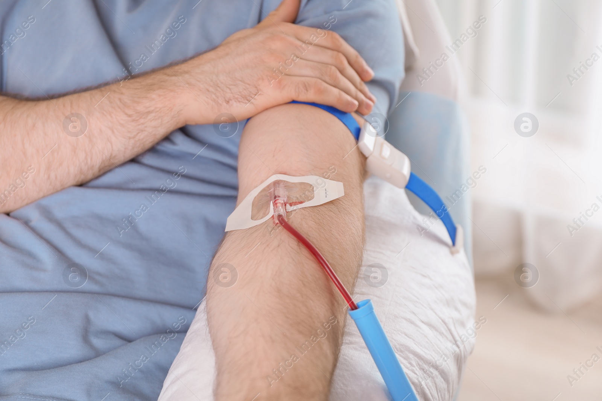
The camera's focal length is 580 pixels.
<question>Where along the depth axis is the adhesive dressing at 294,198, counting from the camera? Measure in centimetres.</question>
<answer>44.8 centimetres.</answer>
